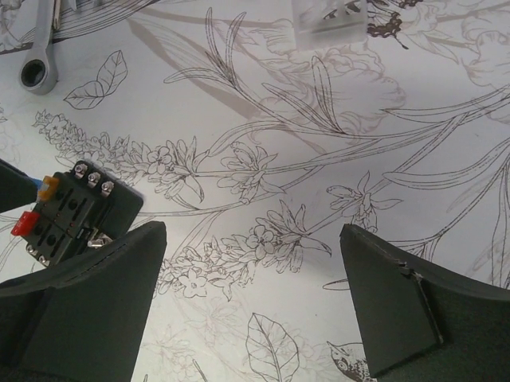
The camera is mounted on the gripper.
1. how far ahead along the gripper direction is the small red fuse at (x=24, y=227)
about 4 centimetres
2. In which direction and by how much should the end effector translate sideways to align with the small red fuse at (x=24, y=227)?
left by 16 centimetres
